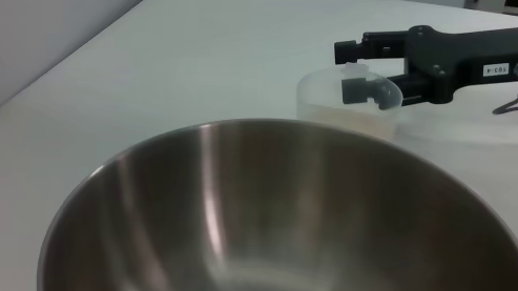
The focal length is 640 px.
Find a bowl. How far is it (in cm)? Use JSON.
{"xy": [282, 253], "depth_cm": 40.3}
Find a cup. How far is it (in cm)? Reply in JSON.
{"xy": [347, 95], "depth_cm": 48.0}
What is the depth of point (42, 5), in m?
0.605
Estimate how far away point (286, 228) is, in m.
0.405
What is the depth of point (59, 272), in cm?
30.6
